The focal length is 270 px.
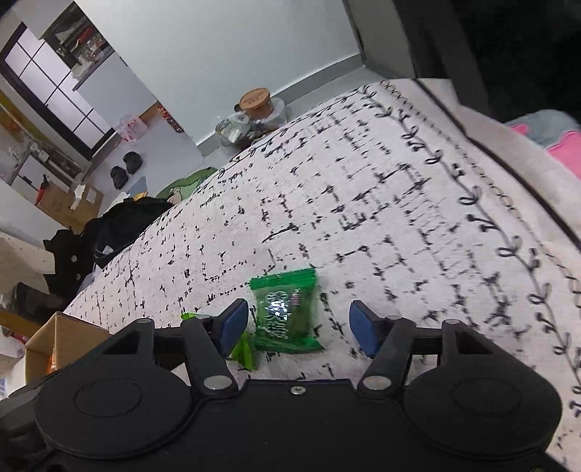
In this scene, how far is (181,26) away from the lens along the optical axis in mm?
749

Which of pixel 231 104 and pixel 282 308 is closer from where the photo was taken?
pixel 282 308

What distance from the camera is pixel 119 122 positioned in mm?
1729

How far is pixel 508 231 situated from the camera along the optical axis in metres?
0.137

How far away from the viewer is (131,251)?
1.016ft

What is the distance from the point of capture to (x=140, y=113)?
188.1 cm

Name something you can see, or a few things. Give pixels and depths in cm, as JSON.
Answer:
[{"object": "light green packet", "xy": [245, 354], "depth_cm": 18.0}, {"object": "cloth", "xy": [399, 218], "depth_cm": 18.7}, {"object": "darker green snack packet", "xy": [287, 314], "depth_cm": 16.3}]

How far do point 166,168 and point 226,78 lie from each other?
612 mm

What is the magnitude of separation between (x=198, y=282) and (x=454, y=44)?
29.5 cm

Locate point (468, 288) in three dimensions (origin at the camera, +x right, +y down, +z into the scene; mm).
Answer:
(106, 31, 143)

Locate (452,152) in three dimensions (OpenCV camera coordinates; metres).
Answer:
(0.120, -0.068, 0.179)

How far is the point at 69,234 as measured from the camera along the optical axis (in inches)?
42.30

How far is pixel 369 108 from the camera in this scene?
0.782ft

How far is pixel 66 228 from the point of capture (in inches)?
51.70

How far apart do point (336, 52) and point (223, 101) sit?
57.8 cm

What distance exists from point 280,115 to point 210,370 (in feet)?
3.664

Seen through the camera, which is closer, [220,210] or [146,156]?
[220,210]

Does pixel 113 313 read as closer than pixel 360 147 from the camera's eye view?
No
